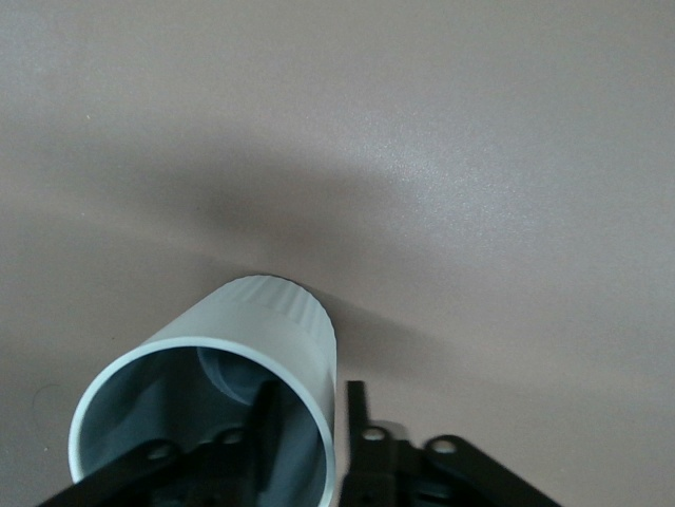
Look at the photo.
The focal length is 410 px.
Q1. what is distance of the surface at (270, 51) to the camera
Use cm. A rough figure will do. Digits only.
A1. 19

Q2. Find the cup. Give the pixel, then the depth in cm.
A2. (252, 338), 13 cm

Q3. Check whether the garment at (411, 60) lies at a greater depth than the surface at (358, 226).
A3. can't see any garment

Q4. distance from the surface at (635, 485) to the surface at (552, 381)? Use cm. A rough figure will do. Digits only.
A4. 8

